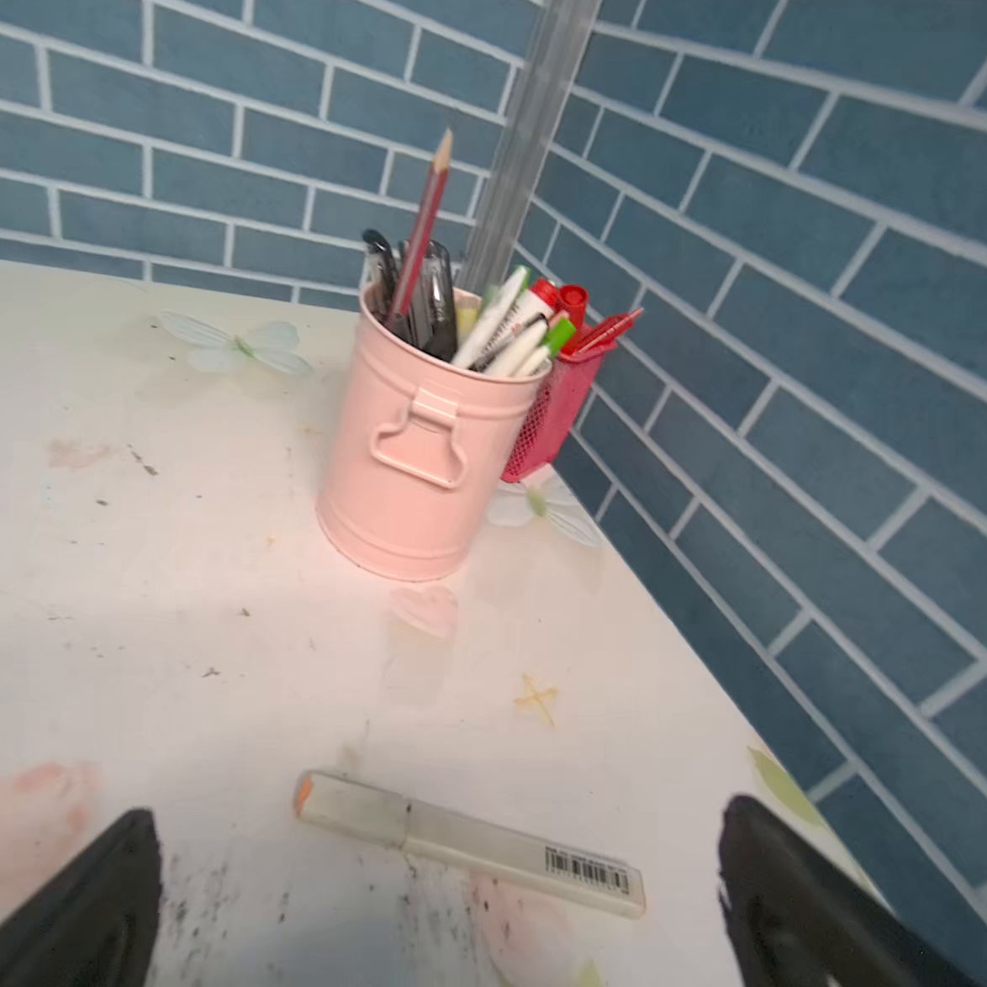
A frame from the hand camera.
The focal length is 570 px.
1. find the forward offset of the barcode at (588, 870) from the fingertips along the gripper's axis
Roughly 0.071 m ahead of the tips.
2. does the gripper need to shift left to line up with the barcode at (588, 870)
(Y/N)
N
